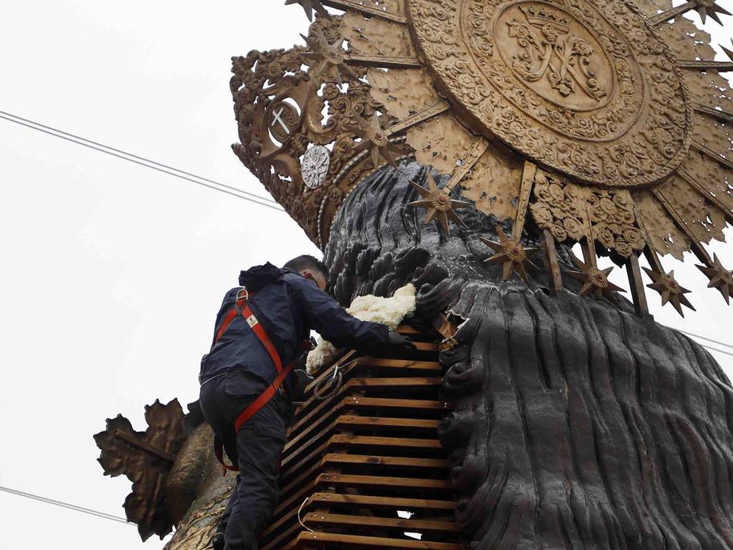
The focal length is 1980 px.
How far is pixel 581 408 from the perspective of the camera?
434 inches

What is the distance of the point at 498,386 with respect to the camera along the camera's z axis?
10.9 metres

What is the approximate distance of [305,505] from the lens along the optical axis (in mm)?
10499

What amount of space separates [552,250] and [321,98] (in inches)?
76.6

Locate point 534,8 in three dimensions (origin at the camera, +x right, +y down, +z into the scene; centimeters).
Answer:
(107, -169, 1254)

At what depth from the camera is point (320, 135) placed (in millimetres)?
13014

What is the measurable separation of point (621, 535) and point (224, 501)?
2496 mm

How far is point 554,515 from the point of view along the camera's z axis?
10301 mm

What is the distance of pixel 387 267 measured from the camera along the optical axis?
1182cm

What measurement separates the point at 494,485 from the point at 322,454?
3.50ft

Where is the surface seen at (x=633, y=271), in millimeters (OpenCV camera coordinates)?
(1614, -19, 11947)

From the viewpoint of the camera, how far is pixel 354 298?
1193 centimetres

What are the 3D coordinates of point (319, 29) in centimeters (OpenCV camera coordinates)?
(-27, -143, 1159)

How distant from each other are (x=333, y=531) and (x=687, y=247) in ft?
10.4

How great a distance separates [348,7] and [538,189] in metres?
1.54

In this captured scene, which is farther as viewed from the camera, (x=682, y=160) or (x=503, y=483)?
(x=682, y=160)

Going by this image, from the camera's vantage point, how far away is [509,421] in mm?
10727

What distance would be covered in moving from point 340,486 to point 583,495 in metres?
1.30

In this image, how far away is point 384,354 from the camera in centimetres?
1116
